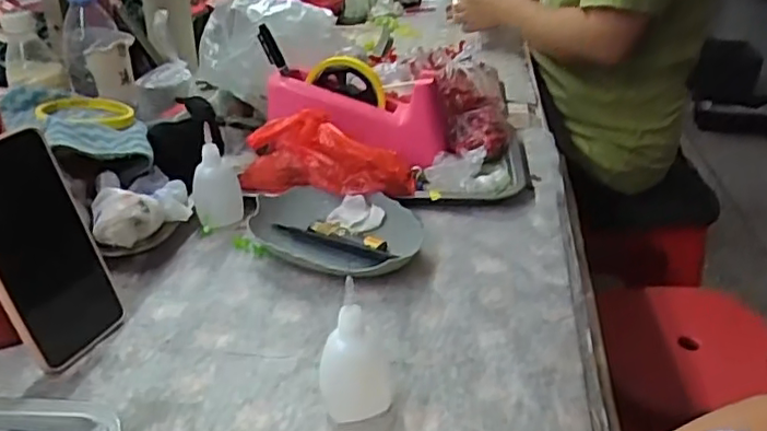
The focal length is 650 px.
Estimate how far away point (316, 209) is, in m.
0.584
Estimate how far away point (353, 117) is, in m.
0.671
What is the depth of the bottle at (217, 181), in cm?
64.2
